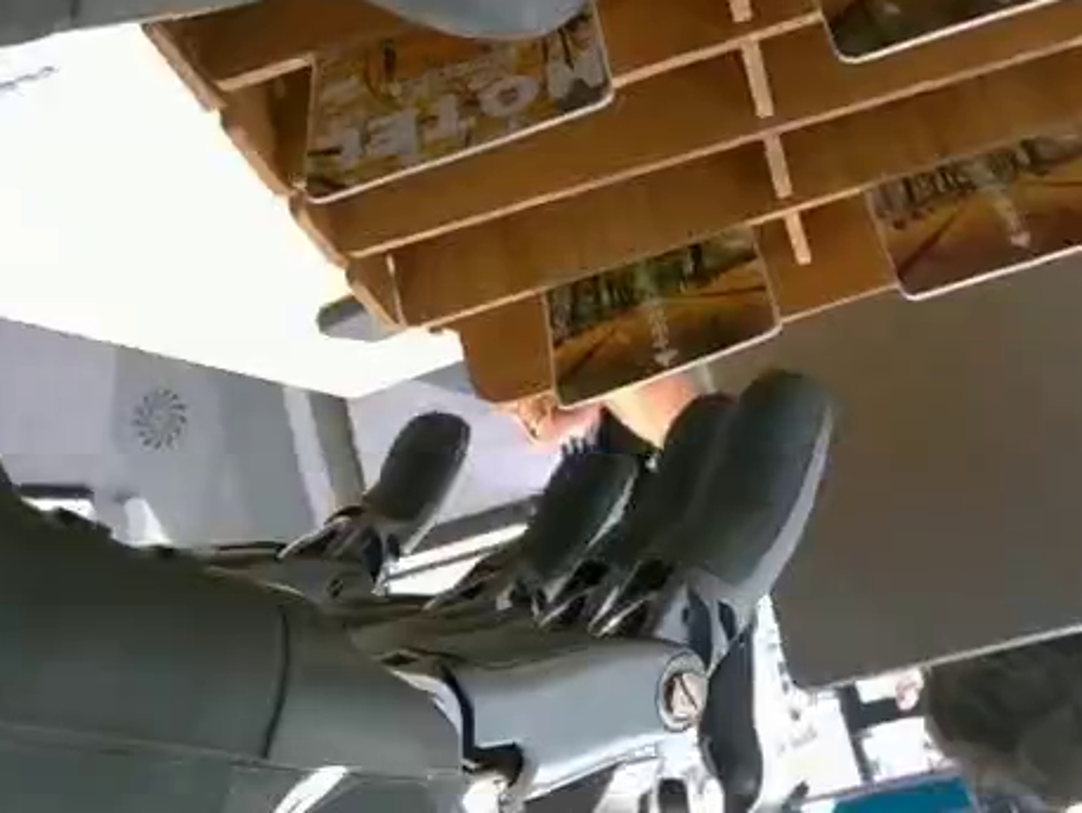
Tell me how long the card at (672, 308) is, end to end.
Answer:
Approx. 2.1 inches.
